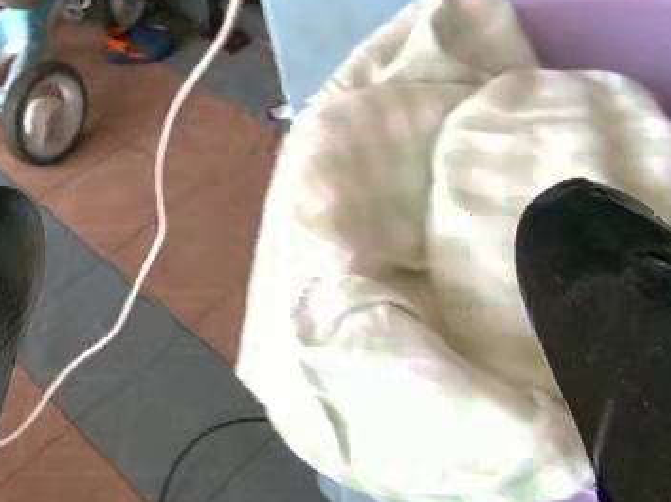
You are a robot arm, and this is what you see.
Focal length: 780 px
Is the point at column 531, row 141 further away from the camera than the point at column 336, row 317? Return JSON.
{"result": true}
Compute the norm of the vector from the pale green checked cloth at column 438, row 281 to the point at column 658, row 495. (in centimeters) Return JSON.
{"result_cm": 22.6}
is the pale green checked cloth at column 438, row 281 further away than 53cm from cam
Return JSON.
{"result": false}
Estimate how far from the lens the point at column 25, row 40 is. (in centimeters) Return JSON.
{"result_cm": 113.7}
Depth of the point at column 668, row 33 from the viewer (centimeters)? Return JSON.
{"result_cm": 44.6}
Where along the depth axis is the point at column 658, row 495, counting from the camera (centimeters)? Return JSON.
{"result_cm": 7.8}
please estimate depth for the point at column 565, row 235
(in centimeters) Return JSON.
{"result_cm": 9.4}
